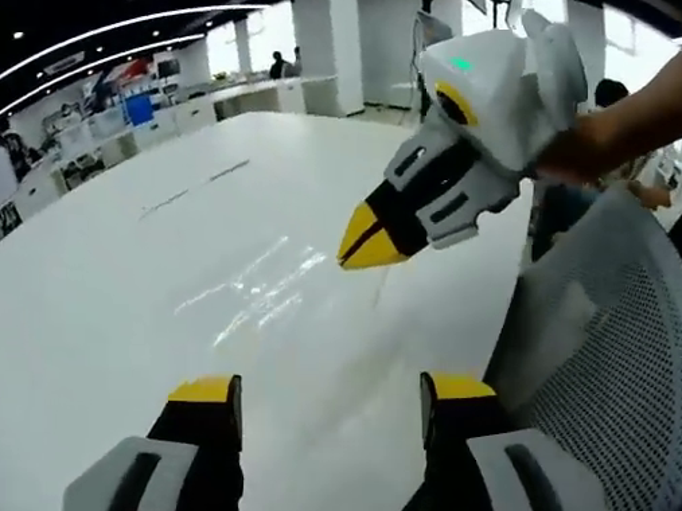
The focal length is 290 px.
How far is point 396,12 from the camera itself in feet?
11.351

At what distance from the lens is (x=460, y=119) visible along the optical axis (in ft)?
0.390

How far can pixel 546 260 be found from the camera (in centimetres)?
25.4

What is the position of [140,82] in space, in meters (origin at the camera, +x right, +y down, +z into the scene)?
(-4.297, -3.727, 4.167)

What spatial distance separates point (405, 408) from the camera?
19.4 cm

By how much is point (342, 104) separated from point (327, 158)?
4.073m

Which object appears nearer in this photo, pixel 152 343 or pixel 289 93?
pixel 152 343

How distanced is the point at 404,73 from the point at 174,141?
14.902ft

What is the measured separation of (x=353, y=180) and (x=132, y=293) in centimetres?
40.3

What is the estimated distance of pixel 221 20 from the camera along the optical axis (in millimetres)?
4472

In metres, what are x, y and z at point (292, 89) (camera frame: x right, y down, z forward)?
(-0.555, -1.963, 2.935)

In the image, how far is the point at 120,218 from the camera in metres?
0.441

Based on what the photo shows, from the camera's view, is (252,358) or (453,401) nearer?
(453,401)

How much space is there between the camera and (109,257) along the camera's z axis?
13.54 inches

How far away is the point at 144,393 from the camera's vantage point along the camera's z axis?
190mm

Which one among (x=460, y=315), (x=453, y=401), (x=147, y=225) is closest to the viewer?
(x=453, y=401)

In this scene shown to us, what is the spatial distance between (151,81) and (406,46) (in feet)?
17.556

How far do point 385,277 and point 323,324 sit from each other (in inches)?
3.54

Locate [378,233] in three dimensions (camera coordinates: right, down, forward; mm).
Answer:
(26, -15, 192)

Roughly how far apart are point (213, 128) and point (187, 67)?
23.381 ft

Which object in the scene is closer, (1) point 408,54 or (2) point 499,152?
(2) point 499,152

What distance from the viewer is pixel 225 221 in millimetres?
411

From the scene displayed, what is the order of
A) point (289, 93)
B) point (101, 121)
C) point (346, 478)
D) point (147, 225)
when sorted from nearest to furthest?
1. point (346, 478)
2. point (147, 225)
3. point (101, 121)
4. point (289, 93)
